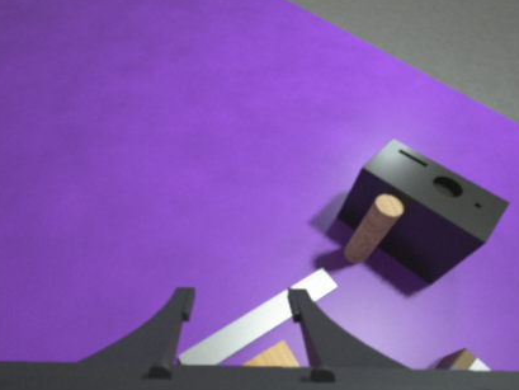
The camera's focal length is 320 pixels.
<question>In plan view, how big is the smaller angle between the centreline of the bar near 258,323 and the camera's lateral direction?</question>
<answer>around 34 degrees</answer>
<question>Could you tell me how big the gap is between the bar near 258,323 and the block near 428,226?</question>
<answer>around 59 mm</answer>
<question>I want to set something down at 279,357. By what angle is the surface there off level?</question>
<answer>around 0 degrees</answer>
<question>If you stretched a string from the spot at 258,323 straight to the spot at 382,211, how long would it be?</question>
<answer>around 124 mm</answer>
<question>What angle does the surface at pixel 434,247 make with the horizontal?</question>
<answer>around 90 degrees</answer>
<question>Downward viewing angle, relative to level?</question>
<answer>around 50 degrees</answer>
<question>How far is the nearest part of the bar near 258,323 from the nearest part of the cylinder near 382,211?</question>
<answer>around 29 mm</answer>
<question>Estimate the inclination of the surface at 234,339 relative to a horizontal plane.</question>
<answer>around 0 degrees</answer>
